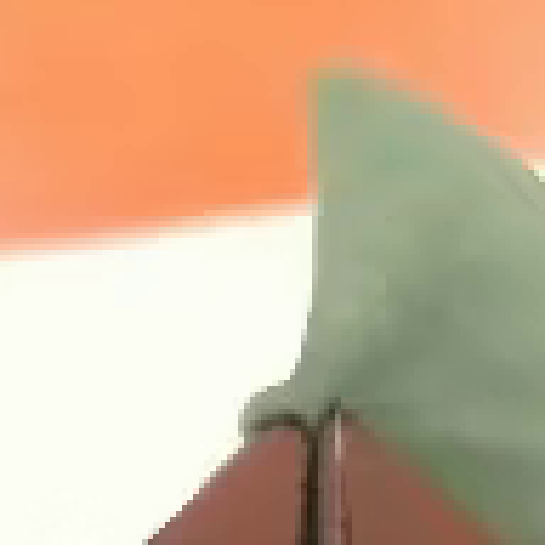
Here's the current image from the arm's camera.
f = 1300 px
The z-distance from the camera to point (422,525) is 15.1 cm.
The range from the camera to point (252,309) is 54.5 cm.
The real-world distance between point (184,485) and point (252,309) is approximately 7.7 cm.
The distance separating point (286,246) and point (122,451) is roughly 10.9 cm.
From where the picture was taken, point (184,485) is about 52.5 cm away.
The z-distance from the camera to point (190,411) is 53.3 cm.
